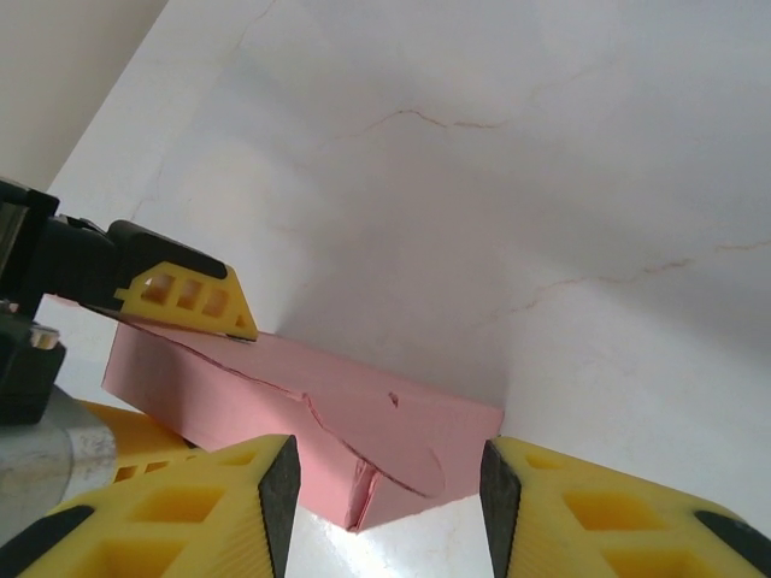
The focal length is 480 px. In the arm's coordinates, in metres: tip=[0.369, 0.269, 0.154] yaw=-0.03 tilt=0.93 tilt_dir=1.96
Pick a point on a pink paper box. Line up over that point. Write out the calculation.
Pink paper box: pixel (389, 444)
Spot straight below the gripper: (538, 461)
Error right in the image ≈ -0.019 m
Error up in the image ≈ 0.004 m
Image right, in the arm's axes = (cos(yaw), sin(yaw)) = (cos(-0.03), sin(-0.03)) = (1.000, -0.030)
Image up, in the arm's axes = (-sin(yaw), cos(yaw)) = (0.030, 1.000)
Move = error right * image right + error up * image up = -0.019 * (1.000, -0.030) + 0.004 * (0.030, 1.000) = (-0.019, 0.005) m
Goal = tip + move = (0.369, 0.269) + (-0.019, 0.005) = (0.350, 0.274) m
Distance to move = sqrt((-0.019)^2 + 0.005^2) = 0.01965 m
Lined up already (within 0.02 m)? 0.01965 < 0.02, so yes
